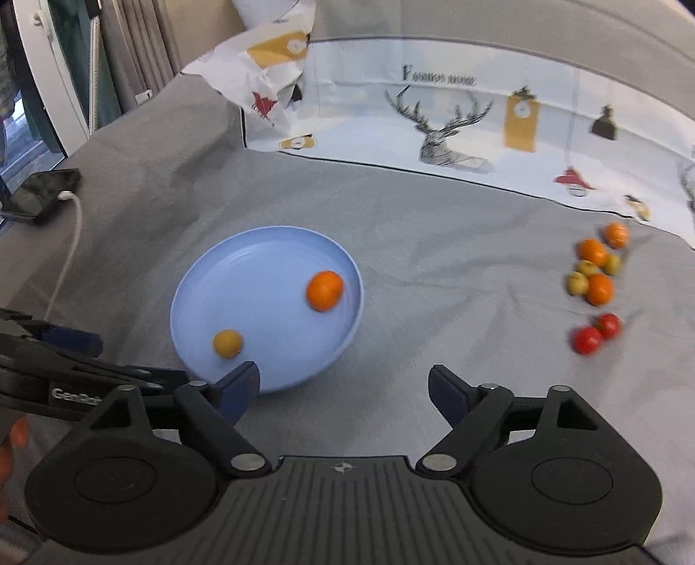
Query: Pixel (79, 401) and pixel (287, 424): which is further from the camera?
A) pixel (287, 424)
B) pixel (79, 401)
Result: A
Query: Measured from the camera, is pixel (520, 323) farther than pixel (580, 212)?
A) Yes
B) No
Result: B
Query: How far would I have to move to get from pixel (489, 103) to pixel (256, 135) in a straight line?
A) 73.8cm
B) 41.0cm
Result: B
Query: Give me the range from the camera to pixel (489, 103).
A) 27.5cm
B) 16.6cm
C) 45.8cm
D) 76.2cm
Result: C
Query: How far is pixel (79, 401) to pixel (520, 323)?
A) 9.7cm
B) 35.1cm
C) 5.1cm
D) 18.4cm
Result: B
Query: What's the z-distance of pixel (464, 54) from the camera?
A) 21.5cm
B) 41.4cm
Result: B
Query: Work out how far pixel (256, 135) is from the camera's viewpoint.
A) 49.9cm
B) 75.1cm
Result: A
